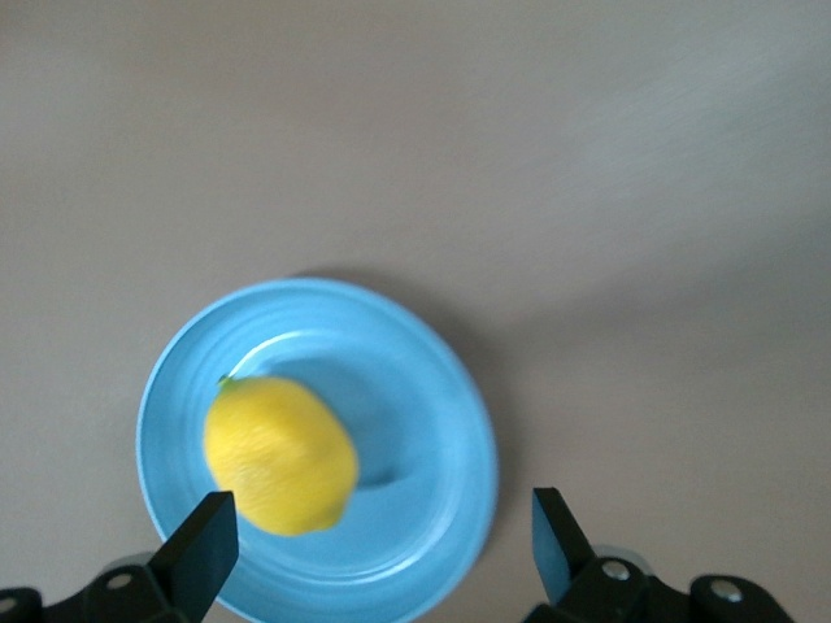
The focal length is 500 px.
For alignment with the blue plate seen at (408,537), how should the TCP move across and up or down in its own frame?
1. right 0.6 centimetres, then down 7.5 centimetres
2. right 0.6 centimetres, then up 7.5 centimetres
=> 1
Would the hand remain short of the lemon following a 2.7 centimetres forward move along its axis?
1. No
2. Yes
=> 2
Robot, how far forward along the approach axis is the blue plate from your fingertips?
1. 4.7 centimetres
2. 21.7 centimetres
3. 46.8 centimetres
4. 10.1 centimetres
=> 4
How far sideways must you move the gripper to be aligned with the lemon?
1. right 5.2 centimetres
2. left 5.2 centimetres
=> 2
